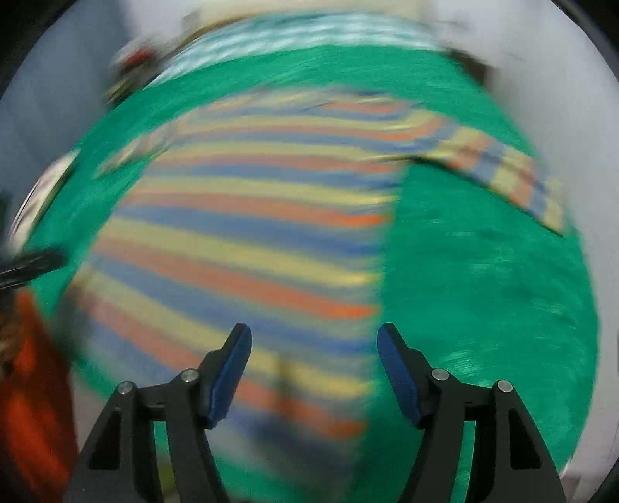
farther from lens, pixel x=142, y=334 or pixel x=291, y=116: pixel x=291, y=116
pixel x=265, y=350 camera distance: 15.3 centimetres
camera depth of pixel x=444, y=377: 7.0 centimetres
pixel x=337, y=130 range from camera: 25.9 centimetres
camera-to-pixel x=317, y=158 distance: 23.5 centimetres
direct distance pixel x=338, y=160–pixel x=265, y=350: 19.5 centimetres
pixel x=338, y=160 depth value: 23.2 centimetres
